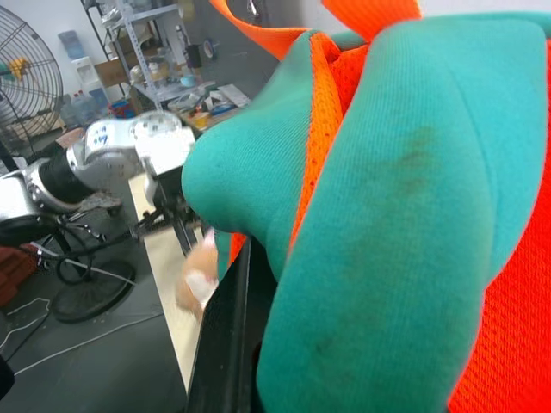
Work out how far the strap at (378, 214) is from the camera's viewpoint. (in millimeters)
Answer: 56 millimeters
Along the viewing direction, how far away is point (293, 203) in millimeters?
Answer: 65 millimeters
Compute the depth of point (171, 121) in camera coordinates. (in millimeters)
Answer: 343 millimeters
